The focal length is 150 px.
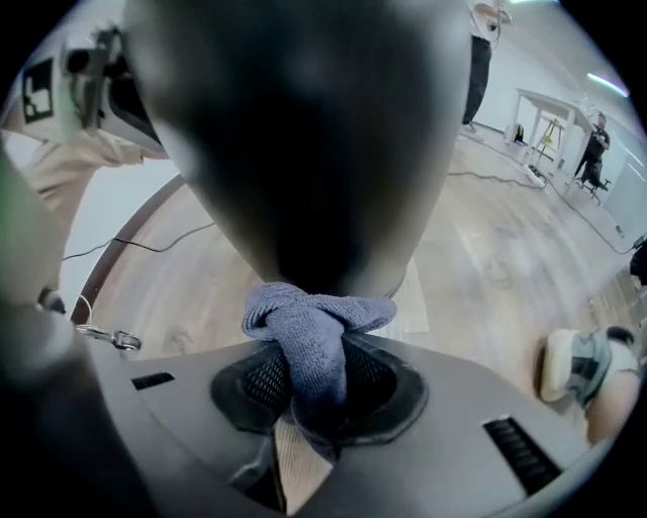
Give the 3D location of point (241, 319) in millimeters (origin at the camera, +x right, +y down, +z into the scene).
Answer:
(-114, 89, 189)

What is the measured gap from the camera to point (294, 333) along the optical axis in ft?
0.233

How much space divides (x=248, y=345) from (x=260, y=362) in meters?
0.019

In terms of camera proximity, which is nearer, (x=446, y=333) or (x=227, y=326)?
(x=446, y=333)

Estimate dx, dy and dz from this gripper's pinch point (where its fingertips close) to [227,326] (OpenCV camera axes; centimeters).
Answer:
(-12.7, 4.7, 7.8)

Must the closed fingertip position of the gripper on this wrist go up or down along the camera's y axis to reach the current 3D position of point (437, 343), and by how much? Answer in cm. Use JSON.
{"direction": "down", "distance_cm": 4.7}

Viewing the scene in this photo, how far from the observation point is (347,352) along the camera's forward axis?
80 mm

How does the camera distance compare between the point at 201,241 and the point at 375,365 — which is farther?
the point at 201,241

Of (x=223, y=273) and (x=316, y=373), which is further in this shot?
(x=223, y=273)

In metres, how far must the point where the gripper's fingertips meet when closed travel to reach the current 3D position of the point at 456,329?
0.175

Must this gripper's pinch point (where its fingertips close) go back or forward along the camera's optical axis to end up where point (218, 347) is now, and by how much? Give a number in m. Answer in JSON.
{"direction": "forward", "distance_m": 0.060}

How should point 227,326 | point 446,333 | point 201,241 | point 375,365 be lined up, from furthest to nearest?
1. point 201,241
2. point 227,326
3. point 446,333
4. point 375,365

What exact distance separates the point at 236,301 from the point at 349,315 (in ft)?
0.627

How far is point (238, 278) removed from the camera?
9.12 inches

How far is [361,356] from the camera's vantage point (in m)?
0.071

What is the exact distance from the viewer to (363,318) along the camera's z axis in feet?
0.291

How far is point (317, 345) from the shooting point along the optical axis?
7.0 cm

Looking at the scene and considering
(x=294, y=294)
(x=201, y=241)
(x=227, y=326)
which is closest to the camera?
(x=294, y=294)

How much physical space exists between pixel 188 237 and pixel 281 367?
0.447m

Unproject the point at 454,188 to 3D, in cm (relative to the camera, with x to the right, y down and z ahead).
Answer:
(34.2, -17.5, 30.3)

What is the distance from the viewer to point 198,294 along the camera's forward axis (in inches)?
8.74

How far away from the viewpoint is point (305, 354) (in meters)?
0.067

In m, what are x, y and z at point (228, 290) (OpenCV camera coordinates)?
(-0.150, 0.056, 0.220)

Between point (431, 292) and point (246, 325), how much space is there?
0.208 metres

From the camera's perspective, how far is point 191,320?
19.4 centimetres

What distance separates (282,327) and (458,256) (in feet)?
0.872

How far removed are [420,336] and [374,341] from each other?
111mm
